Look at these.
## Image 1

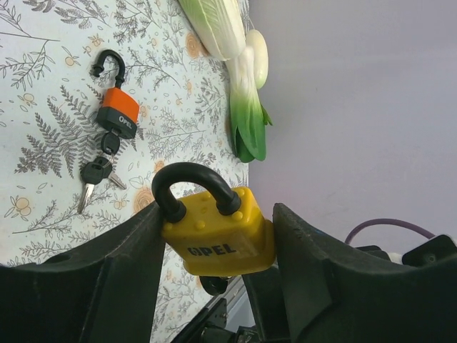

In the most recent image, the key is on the left.
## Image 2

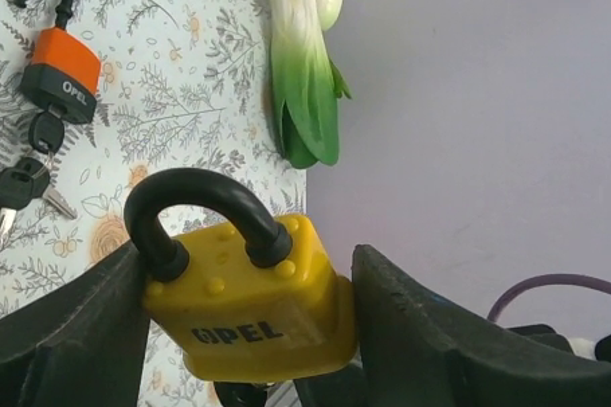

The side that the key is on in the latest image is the left.
